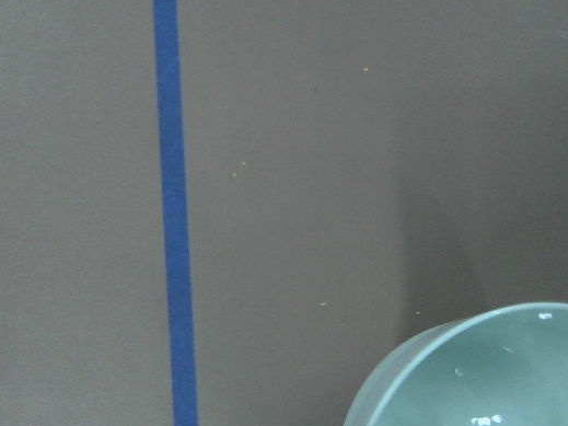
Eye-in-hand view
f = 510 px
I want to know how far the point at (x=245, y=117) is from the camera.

21.9 cm

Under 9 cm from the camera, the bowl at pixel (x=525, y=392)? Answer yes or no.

no

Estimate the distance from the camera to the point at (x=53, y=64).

22.1 cm

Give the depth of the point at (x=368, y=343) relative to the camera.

21.5 cm

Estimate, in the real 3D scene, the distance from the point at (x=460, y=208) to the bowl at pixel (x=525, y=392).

7.8 cm

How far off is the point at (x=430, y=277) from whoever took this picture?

21.5 cm

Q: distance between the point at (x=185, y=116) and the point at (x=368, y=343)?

12.4 cm

